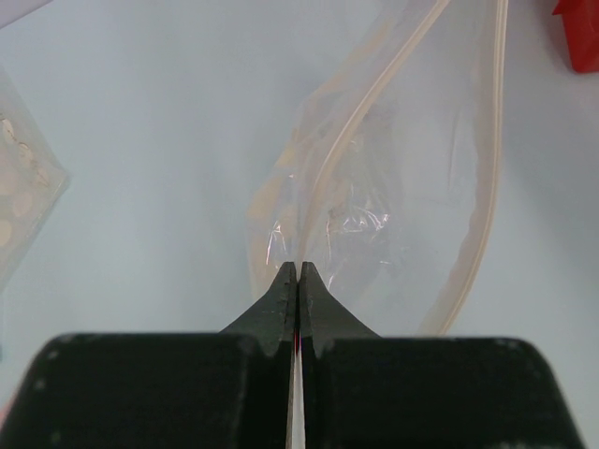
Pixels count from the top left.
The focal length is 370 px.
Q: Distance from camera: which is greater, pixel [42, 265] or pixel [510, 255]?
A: Pixel [42, 265]
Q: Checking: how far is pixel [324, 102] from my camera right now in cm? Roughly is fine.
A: 37 cm
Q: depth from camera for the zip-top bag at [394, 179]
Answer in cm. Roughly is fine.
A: 34 cm
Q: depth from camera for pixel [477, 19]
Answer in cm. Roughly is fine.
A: 35 cm
